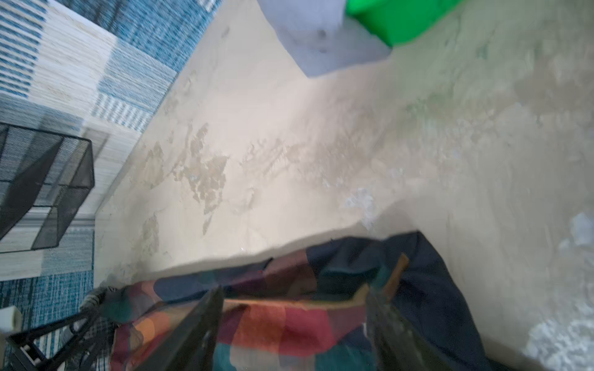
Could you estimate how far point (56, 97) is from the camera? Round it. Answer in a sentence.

In this image, the depth of point (56, 97) is roughly 0.43 m.

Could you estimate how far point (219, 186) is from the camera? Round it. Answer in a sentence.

In this image, the depth of point (219, 186) is roughly 0.31 m.

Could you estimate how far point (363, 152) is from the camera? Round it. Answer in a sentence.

In this image, the depth of point (363, 152) is roughly 0.19 m.

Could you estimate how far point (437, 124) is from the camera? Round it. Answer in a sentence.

In this image, the depth of point (437, 124) is roughly 0.16 m.

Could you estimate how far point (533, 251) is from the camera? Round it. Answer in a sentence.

In this image, the depth of point (533, 251) is roughly 0.12 m.

